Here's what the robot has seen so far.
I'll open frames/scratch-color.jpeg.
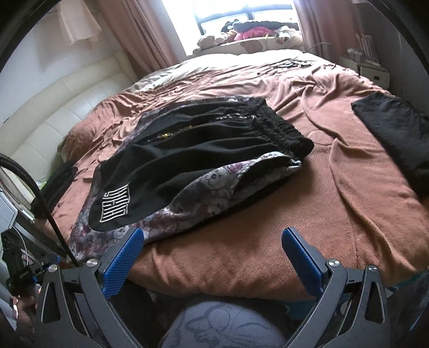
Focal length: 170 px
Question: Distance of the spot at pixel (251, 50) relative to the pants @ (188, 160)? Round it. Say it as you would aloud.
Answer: one hundred thirty-five centimetres

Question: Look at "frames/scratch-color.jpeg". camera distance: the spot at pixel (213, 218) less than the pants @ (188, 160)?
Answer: yes

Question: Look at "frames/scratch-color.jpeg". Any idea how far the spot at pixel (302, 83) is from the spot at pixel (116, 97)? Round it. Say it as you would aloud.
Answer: one hundred two centimetres

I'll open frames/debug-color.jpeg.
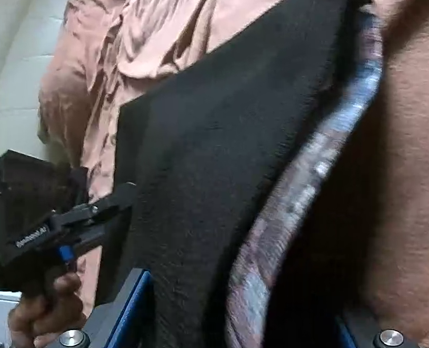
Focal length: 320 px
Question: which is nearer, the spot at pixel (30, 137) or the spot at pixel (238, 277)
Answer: the spot at pixel (238, 277)

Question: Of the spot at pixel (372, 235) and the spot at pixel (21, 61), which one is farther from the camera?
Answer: the spot at pixel (21, 61)

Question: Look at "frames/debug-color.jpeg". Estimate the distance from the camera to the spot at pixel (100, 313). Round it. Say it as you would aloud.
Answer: nine centimetres

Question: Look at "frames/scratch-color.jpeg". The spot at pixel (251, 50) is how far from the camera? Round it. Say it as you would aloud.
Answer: one hundred four centimetres

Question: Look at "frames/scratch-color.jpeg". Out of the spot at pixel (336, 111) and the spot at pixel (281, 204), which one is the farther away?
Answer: the spot at pixel (336, 111)

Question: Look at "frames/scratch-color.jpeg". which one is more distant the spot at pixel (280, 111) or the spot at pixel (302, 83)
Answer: the spot at pixel (302, 83)

